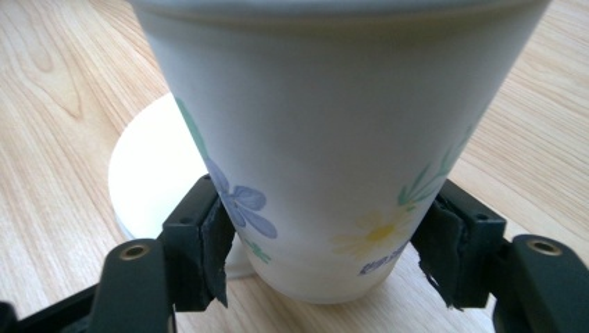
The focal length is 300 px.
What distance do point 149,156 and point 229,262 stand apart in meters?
0.059

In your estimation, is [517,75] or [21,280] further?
[517,75]

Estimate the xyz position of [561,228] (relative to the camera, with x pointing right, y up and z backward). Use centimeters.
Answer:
(11.4, -2.7, -12.8)

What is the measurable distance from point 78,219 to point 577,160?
0.233m

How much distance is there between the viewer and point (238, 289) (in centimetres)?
11.1

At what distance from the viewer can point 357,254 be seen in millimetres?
66

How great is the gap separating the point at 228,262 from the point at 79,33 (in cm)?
19.0

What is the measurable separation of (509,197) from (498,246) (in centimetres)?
8.4

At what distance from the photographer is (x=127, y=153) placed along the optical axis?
13.2 centimetres

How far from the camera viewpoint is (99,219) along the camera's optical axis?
12.5 cm

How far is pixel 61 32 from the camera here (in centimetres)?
19.8

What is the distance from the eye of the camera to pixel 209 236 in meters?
0.072

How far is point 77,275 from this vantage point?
11.3 cm

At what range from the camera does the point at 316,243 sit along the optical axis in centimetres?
6.2

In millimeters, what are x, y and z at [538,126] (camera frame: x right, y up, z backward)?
(131, 21, -161)

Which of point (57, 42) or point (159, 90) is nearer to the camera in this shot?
point (159, 90)

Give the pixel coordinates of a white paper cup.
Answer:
[334,125]

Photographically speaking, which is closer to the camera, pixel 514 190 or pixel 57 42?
pixel 514 190
